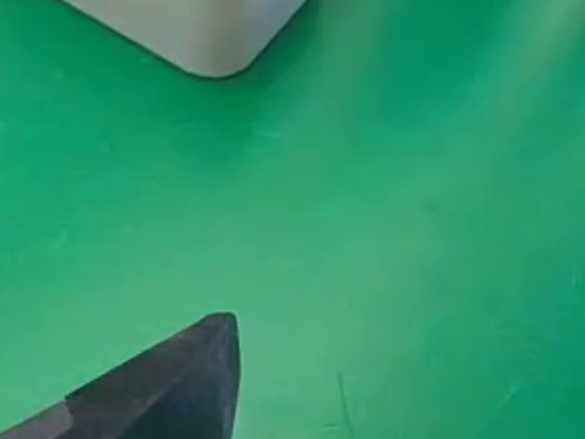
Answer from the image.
(1) Tell me how far into the scene the spot at pixel x=296, y=273 sits, measured from the camera.
Solution: approx. 0.32 m
(2) What's the z-distance of the spot at pixel x=415, y=315 from the camera?
Solution: approx. 0.31 m
(3) Let me know the depth of the spot at pixel x=486, y=402.
Solution: approx. 0.30 m
